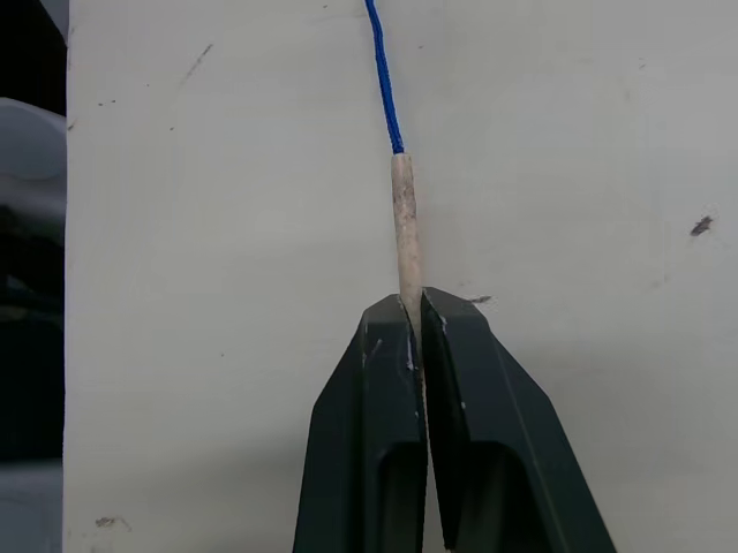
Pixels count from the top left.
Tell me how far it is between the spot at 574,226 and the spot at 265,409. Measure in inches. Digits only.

3.5

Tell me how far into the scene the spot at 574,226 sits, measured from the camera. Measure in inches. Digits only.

4.5

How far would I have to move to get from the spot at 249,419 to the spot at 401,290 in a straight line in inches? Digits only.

1.8

